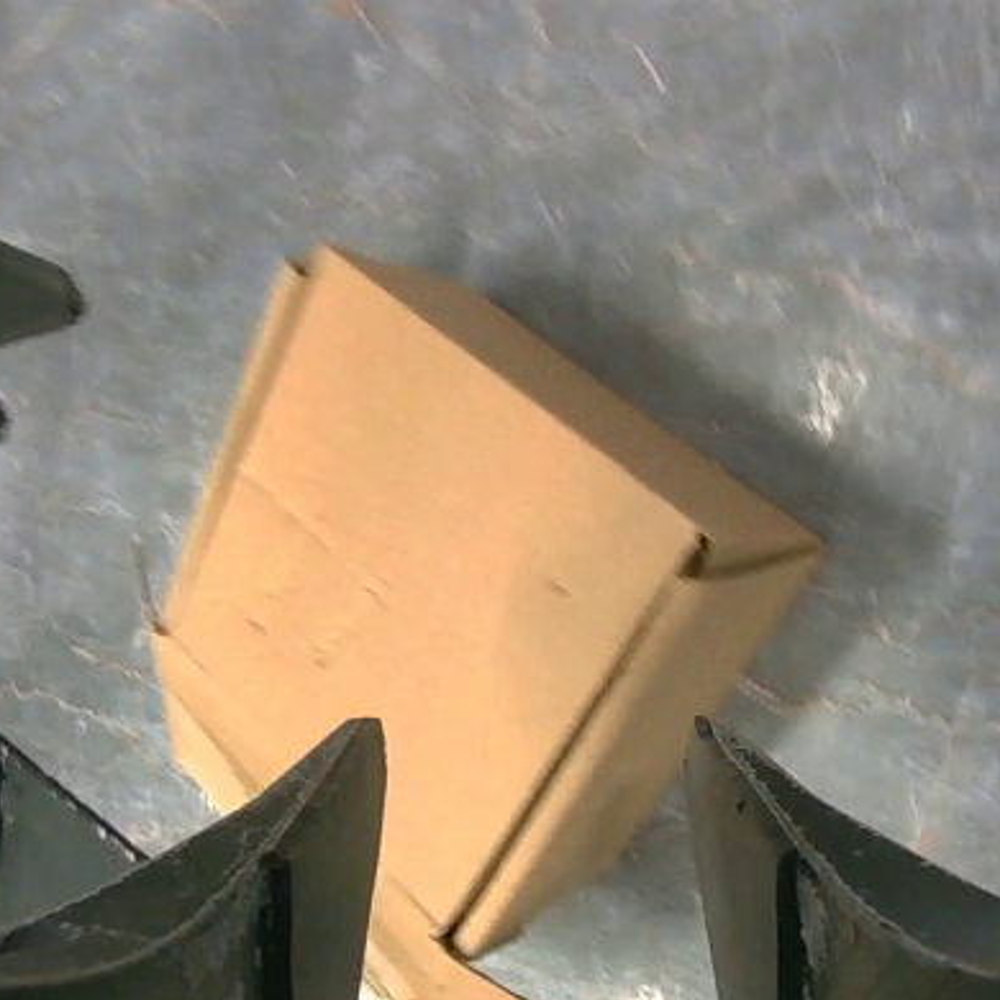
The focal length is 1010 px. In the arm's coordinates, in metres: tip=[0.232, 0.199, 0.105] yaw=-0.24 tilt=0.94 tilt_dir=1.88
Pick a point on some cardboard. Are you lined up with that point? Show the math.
Cardboard: at (452, 544)
Spot straight below the gripper: (657, 696)
Offset right in the image ≈ -0.039 m
Offset up in the image ≈ 0.026 m
Image right, in the arm's axes = (cos(yaw), sin(yaw)) = (cos(-0.24), sin(-0.24)) = (0.971, -0.238)
Image up, in the arm's axes = (-sin(yaw), cos(yaw)) = (0.238, 0.971)
Move = offset right · image right + offset up · image up = -0.039 · (0.971, -0.238) + 0.026 · (0.238, 0.971) = (-0.032, 0.035) m
New position = tip + move = (0.232, 0.199) + (-0.032, 0.035) = (0.200, 0.234) m
Length of the move = √((-0.032)² + 0.035²) = 0.047 m
Lined up (within 0.02 m)? 0.047 ≥ 0.02, so no
